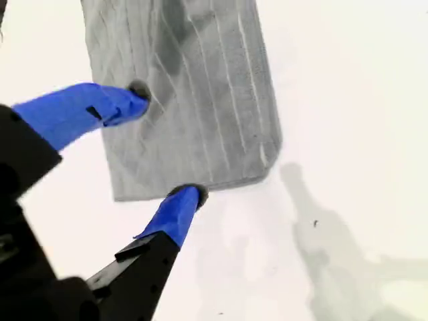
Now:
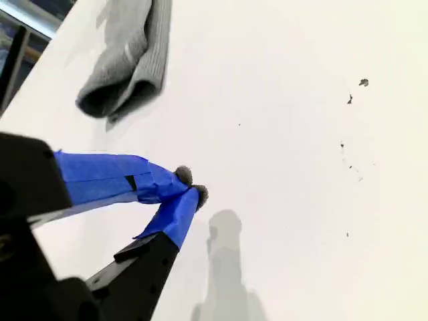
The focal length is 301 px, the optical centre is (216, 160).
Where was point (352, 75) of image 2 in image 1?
out of view
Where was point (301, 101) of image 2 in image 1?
out of view
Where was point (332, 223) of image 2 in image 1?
out of view
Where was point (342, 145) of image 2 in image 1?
out of view
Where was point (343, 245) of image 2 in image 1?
out of view
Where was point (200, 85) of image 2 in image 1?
out of view
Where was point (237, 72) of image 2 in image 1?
out of view
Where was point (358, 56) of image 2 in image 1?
out of view
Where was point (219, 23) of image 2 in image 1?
out of view
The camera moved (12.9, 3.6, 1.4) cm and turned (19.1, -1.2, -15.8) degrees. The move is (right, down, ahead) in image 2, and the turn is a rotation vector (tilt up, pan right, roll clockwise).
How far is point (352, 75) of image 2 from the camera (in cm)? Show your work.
In image 1: out of view, so can't triangulate
Depth by eye: about 13.9 cm
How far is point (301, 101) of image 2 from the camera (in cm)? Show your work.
In image 1: out of view, so can't triangulate
Depth by eye: about 15.3 cm
